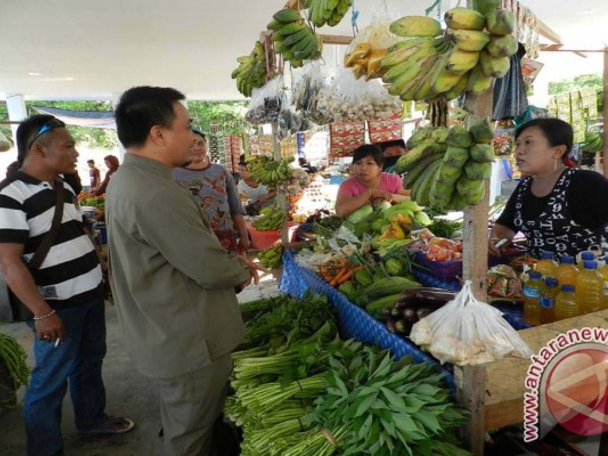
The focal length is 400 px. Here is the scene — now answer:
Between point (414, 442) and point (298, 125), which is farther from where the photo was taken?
point (298, 125)

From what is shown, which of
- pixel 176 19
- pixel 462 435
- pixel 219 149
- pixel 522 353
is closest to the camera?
pixel 522 353

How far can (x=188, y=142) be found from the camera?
5.82 ft

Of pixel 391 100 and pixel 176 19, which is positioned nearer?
pixel 391 100

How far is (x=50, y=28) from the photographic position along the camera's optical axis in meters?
6.08

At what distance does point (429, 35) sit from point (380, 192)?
240 cm

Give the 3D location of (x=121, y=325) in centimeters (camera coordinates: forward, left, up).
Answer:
(182, 82, -44)

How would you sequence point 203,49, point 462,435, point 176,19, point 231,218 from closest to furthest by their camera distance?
point 462,435
point 231,218
point 176,19
point 203,49

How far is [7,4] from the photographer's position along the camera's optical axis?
4.94 metres

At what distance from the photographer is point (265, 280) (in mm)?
6134

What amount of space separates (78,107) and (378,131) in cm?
2831

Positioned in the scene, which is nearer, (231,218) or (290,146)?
(231,218)

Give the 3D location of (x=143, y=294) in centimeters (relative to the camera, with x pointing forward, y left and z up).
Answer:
(164, 65, -27)

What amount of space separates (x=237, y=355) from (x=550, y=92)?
82.8 feet

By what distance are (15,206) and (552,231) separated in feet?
9.84

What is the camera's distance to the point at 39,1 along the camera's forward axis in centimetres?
491

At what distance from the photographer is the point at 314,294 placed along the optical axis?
251 centimetres

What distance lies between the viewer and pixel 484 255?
114cm

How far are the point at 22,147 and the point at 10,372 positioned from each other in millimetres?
1735

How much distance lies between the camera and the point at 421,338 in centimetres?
119

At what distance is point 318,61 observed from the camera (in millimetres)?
2990

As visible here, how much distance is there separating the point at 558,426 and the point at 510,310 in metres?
0.51

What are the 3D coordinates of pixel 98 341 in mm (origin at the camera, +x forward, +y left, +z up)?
(2695, 1363, -756)
